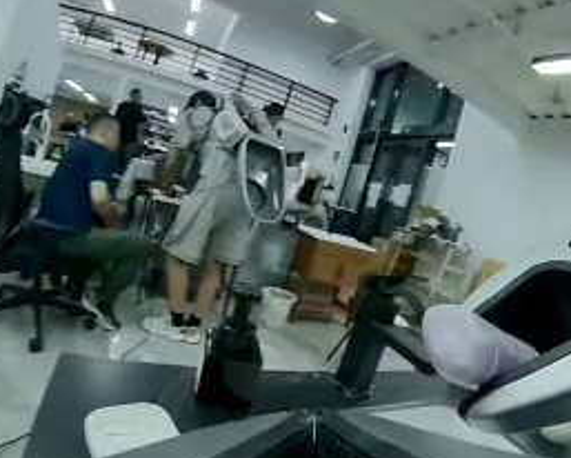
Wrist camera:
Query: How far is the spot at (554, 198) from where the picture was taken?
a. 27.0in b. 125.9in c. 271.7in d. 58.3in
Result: b. 125.9in
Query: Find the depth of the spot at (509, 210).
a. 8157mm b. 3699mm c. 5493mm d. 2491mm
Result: b. 3699mm
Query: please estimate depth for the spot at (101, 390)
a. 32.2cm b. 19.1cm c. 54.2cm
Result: a. 32.2cm
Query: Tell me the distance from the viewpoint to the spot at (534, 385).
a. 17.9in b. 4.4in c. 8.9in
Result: b. 4.4in
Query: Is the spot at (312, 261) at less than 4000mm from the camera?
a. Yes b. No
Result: a. Yes
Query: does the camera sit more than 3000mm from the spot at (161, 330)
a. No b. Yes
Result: a. No
